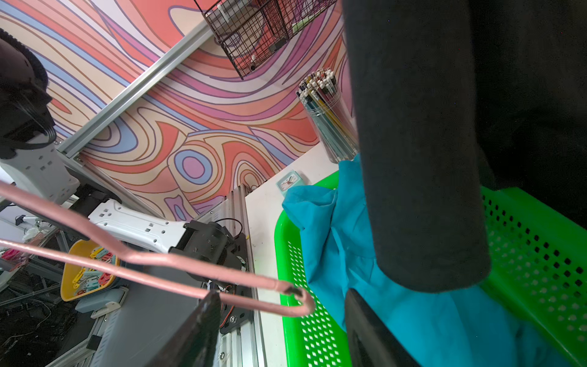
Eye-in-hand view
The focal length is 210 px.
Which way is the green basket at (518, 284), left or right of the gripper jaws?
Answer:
right
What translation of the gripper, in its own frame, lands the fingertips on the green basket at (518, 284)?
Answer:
24.1 cm right, 9.4 cm down, 8.5 cm forward
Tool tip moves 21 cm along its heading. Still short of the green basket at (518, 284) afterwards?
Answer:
no
